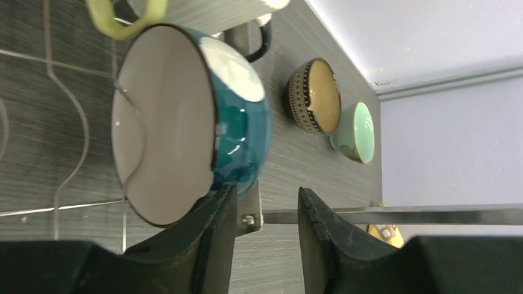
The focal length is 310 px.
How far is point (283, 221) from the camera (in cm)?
25.4
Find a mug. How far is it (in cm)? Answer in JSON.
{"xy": [352, 138], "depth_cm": 53.2}
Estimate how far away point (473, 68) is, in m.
0.791
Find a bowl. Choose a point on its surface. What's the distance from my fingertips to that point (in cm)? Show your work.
Where the fingertips would meet: at (266, 191), depth ≈ 14.9 cm
Bowl: at (312, 95), depth ≈ 41.1 cm
Forward = object depth - fingertip depth = 41.1 - 14.9 = 26.2 cm
Right of the fingertips ≈ 5.7 cm
Down from the fingertips ≈ -9.6 cm
Distance = sqrt(forward^2 + right^2 + down^2) = sqrt(26.2^2 + 5.7^2 + (-9.6)^2) = 28.5 cm
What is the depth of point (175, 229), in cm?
9.0
